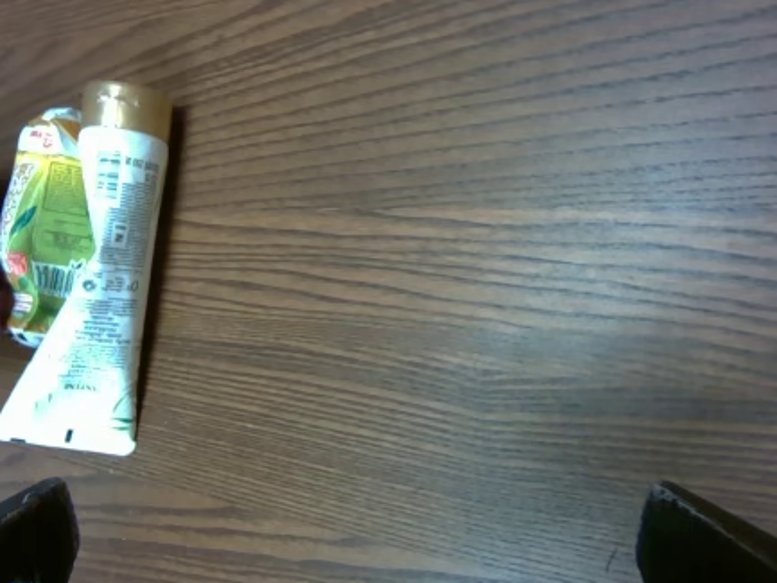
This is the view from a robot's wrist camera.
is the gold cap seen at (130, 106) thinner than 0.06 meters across yes
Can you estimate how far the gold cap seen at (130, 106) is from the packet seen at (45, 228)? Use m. Somewhere around 0.091 meters.
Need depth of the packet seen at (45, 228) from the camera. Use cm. Around 33.8 centimeters.
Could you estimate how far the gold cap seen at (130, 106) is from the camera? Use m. Approximately 0.310 meters.
